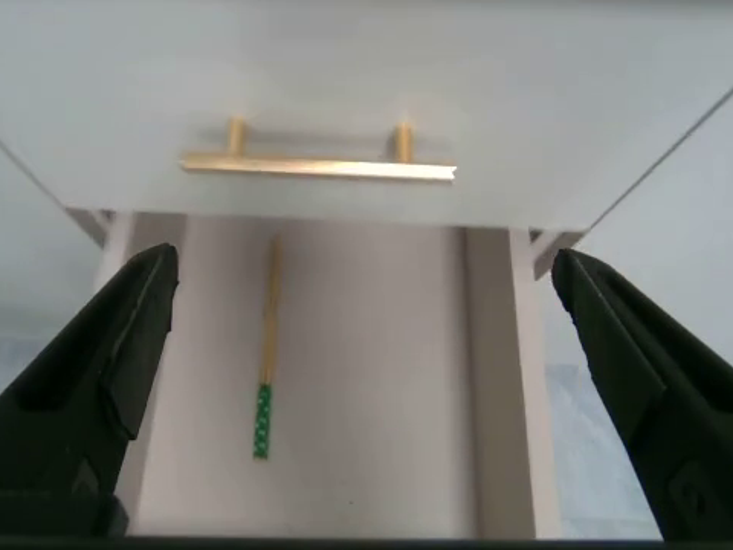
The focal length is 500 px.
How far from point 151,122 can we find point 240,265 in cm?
30.7

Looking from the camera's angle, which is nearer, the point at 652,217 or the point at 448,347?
the point at 652,217

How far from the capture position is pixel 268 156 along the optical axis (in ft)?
0.906

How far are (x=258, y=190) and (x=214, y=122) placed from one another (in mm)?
66

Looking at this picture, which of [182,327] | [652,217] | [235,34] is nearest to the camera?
[235,34]

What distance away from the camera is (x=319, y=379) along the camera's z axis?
0.519 metres

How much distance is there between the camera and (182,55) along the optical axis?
0.695 feet

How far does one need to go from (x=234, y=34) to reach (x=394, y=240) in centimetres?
37.7

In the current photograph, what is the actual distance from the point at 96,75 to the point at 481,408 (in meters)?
0.413

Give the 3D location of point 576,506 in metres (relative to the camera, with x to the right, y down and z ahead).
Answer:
(0.332, 0.367, 0.814)

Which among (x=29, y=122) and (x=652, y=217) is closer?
(x=29, y=122)

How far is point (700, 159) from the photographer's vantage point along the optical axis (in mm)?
282

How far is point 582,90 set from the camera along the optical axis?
0.233 meters

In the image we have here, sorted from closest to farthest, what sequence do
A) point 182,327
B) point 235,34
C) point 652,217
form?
point 235,34 → point 652,217 → point 182,327

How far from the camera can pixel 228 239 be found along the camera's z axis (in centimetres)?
55.8

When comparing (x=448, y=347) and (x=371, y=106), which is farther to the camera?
(x=448, y=347)

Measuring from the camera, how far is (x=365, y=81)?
0.227m

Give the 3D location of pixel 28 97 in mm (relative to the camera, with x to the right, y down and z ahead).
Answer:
(-168, -88, 235)

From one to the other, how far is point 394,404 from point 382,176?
303mm

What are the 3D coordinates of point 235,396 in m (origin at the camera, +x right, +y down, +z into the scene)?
(-0.135, 0.126, 0.509)

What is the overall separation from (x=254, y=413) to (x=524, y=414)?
0.265 metres

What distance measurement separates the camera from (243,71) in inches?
8.69

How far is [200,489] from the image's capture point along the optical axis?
47.9cm
